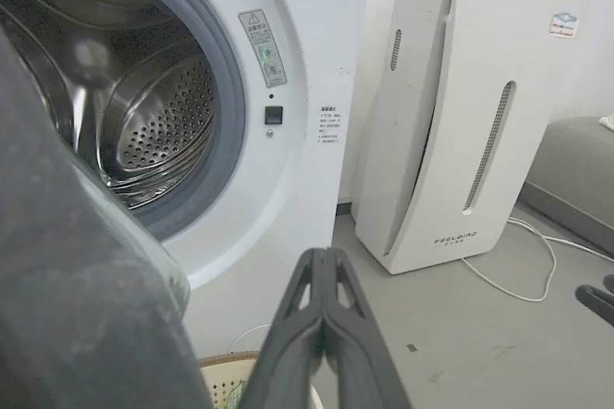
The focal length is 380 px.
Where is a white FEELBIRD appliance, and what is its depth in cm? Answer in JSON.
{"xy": [486, 19], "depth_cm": 67.2}
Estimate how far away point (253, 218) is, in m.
0.529
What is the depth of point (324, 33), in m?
0.421
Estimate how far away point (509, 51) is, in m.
0.727
